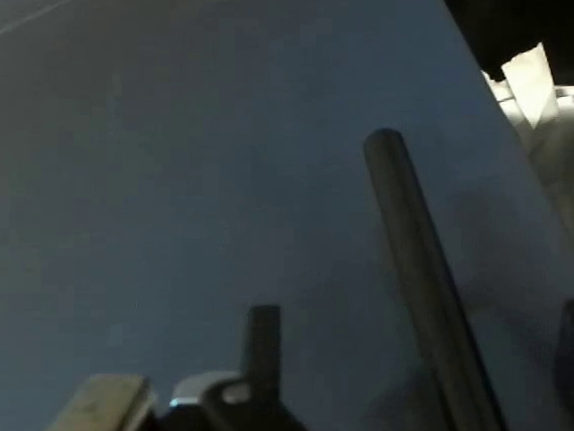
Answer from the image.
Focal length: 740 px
Operator: How much farther than the point at (261, 333) is the point at (569, 76) from the camera in centimeters? Just the number.
Robot: 60.5
Operator: When you look at this picture and think about how far things are from the camera, which would you say is nearer, the point at (514, 56) or the point at (257, 429)?
Robot: point at (257, 429)
Operator: Give me the direct distance from the point at (257, 429) to the point at (570, 24). Report lengths in centimeters. Just the number.
Robot: 70.5
Operator: From where the camera stands, is the point at (94, 410) or the point at (570, 24) closer?
Robot: point at (94, 410)
Operator: Q: distance between the point at (261, 333) and the point at (94, 410) in centimeters? Just the number.
Robot: 4.0
